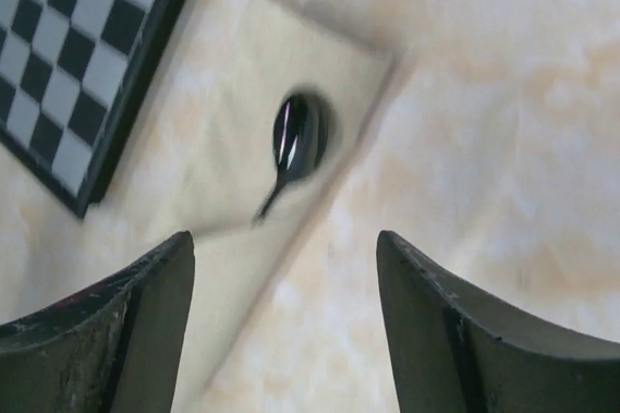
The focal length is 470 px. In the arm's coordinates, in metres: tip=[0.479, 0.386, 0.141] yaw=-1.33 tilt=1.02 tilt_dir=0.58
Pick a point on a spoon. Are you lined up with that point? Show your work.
Spoon: pixel (302, 130)
Going straight down, the gripper lands at: (395, 226)
Offset right in the image ≈ -0.036 m
Offset up in the image ≈ 0.049 m
Image right, in the arm's axes = (cos(yaw), sin(yaw)) = (cos(-1.33), sin(-1.33)) = (0.238, -0.971)
Image up, in the arm's axes = (-sin(yaw), cos(yaw)) = (0.971, 0.238)
Move = offset right · image right + offset up · image up = -0.036 · (0.238, -0.971) + 0.049 · (0.971, 0.238) = (0.039, 0.047) m
New position = tip + move = (0.479, 0.386) + (0.039, 0.047) = (0.518, 0.433) m
Length of the move = √(0.039² + 0.047²) = 0.061 m
Lined up (within 0.02 m)? 0.061 ≥ 0.02, so no
